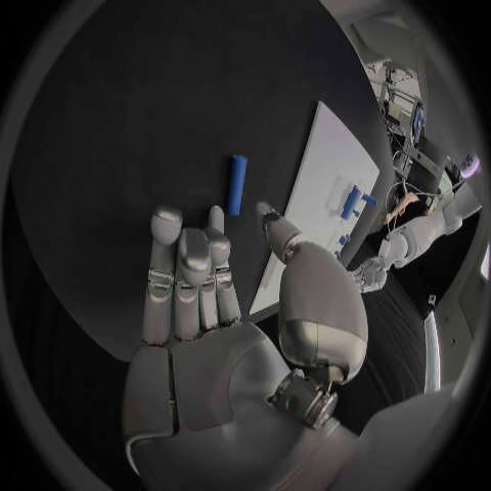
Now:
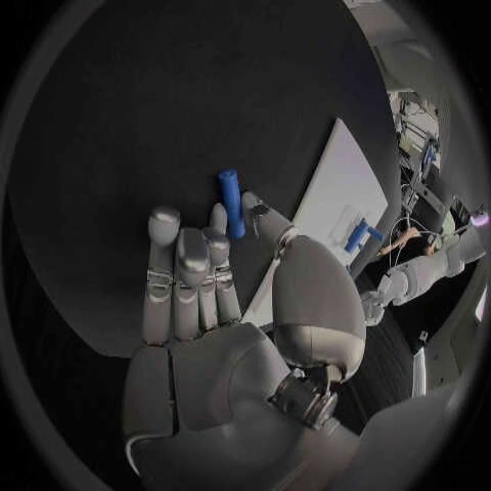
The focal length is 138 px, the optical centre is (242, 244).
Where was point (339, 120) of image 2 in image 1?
[320, 103]
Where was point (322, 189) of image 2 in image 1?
[313, 166]
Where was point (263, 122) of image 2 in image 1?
[256, 118]
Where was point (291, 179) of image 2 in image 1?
[284, 161]
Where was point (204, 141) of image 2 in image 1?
[211, 142]
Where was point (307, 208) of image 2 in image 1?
[301, 184]
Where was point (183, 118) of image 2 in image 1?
[192, 125]
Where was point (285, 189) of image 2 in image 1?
[281, 171]
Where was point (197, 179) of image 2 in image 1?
[208, 173]
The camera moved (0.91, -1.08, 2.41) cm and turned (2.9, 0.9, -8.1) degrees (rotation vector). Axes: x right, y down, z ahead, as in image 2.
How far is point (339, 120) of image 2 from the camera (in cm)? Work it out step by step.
Match in image 1: (320, 103)
Lens distortion: too large to triangulate
Depth ≈ 10.6 cm
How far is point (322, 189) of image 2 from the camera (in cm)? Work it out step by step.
Match in image 1: (313, 166)
Lens distortion: too large to triangulate
Depth ≈ 15.4 cm
